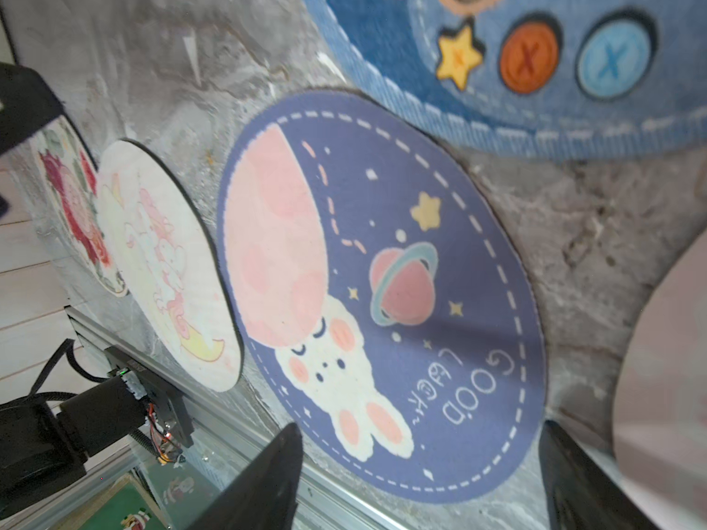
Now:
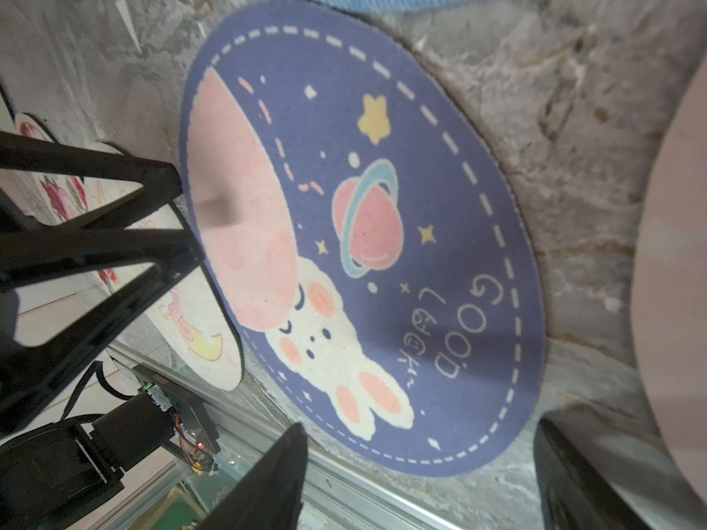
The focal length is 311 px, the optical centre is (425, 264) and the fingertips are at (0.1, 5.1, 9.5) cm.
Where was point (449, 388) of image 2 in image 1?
[452, 431]
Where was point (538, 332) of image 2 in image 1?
[538, 402]
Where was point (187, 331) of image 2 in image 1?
[183, 329]
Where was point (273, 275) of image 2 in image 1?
[297, 303]
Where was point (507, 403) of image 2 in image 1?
[502, 452]
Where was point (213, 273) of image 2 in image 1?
[231, 286]
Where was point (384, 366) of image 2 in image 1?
[394, 402]
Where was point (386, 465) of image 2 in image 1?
[376, 485]
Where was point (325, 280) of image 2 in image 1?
[350, 320]
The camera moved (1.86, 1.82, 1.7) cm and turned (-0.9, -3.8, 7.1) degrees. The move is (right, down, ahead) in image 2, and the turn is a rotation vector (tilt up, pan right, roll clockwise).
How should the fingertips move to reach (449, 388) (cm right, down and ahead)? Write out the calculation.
In image 1: (452, 431)
Lens distortion: small
With the camera's turn undone = (452, 431) rotated by (0.9, 3.8, -7.1) degrees = (493, 421)
Disparity in x = 493 - 449 = 44 px
Pixels from centre = 493 - 425 = 68 px
Depth = (focal length * move right - pixels from centre * move ahead) / disparity = (311 * 1.86 - 68 * 1.7) / 44 = (578.46 - 115.6) / 44 = 462.86 / 44 = 10.5 cm
Right of the camera ~ 0.8 cm
Down from the camera ~ 3.9 cm
Offset = (right, down, depth) - fingertips = (0.8, 3.9, 10.5) - (0.1, 5.1, 9.5) = (0.7, -1.2, 1.0) cm
If I closed now, would that point be between the fingertips? maybe
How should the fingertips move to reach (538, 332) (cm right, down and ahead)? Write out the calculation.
In image 1: (538, 402)
Lens distortion: small, but non-square pixels can throw off triangulation
Estimated depth ~ 8.2 cm
Right of the camera = (x - centre x) * depth / focal length = (538 - 425) * 8.2 / 311 = 3.0 cm
Down from the camera = (y - centre y) * depth / focal length = (332 - 264) * 8.2 / 311 = 1.8 cm
Offset = (right, down, depth) - fingertips = (3.0, 1.8, 8.2) - (0.1, 5.1, 9.5) = (2.9, -3.3, -1.3) cm
If I closed now, would that point be between the fingertips? no
